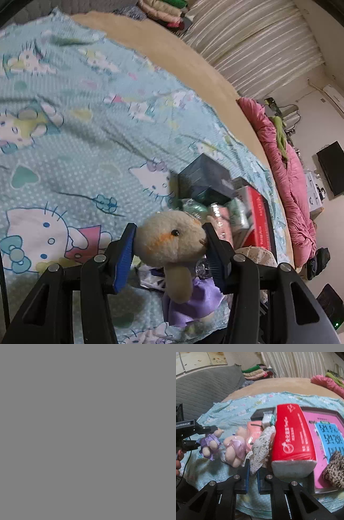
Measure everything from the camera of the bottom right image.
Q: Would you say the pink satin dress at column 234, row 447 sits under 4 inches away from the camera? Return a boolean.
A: false
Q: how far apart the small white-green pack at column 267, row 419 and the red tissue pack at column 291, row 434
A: 3.2 inches
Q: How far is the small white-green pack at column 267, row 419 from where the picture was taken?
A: 7.5 inches
